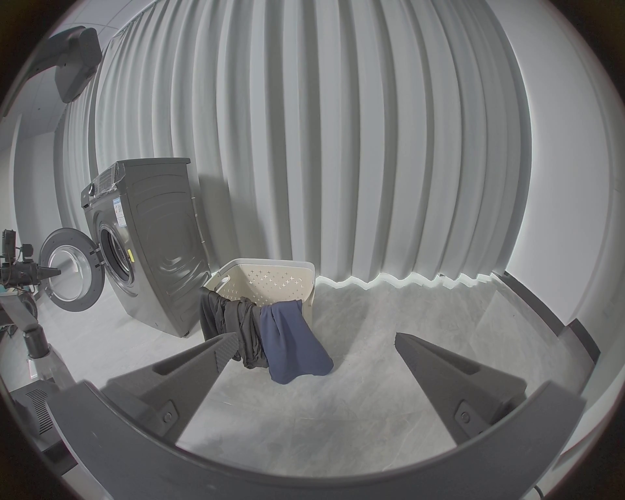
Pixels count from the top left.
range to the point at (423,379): 2.7 in
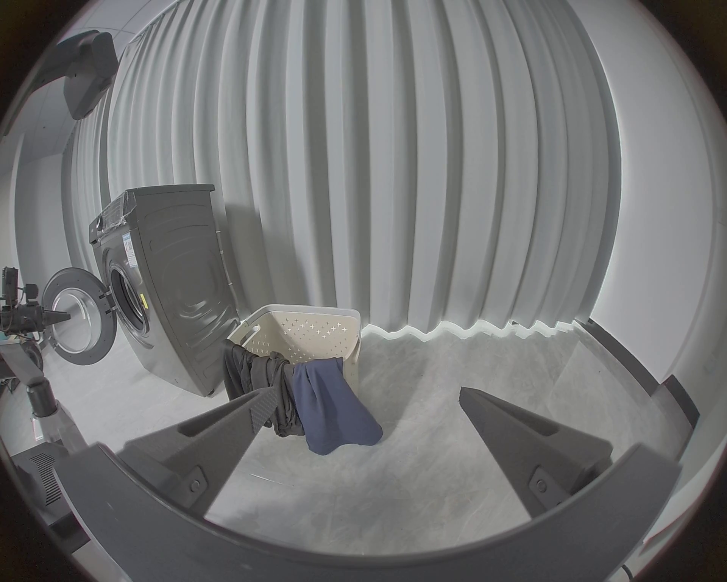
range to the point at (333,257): 36.3 in
